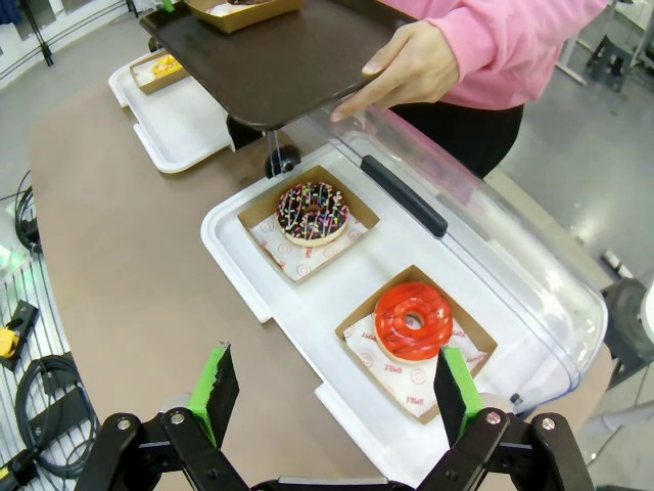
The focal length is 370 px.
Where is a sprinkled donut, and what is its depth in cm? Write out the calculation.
Position in the image: (312, 210)
Edges: (282, 229), (342, 199)
Span in pixels = √((342 - 282)² + (229 - 199)²) = 67 px
Actual span ≈ 8.9 cm
Distance from the camera = focal length × actual span / span in pixels = 370 × 8.9 / 67 = 49.1 cm
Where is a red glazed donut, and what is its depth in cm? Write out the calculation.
Position in the image: (419, 301)
Edges: (413, 282), (413, 361)
Span in pixels = 361 - 282 = 79 px
Actual span ≈ 9.0 cm
Distance from the camera = focal length × actual span / span in pixels = 370 × 9.0 / 79 = 42.2 cm
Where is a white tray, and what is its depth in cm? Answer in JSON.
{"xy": [180, 128], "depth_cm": 61.9}
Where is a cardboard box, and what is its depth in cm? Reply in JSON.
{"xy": [484, 343], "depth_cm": 39.8}
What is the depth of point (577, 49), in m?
2.57
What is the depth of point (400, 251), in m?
0.48
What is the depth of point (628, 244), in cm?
152.4
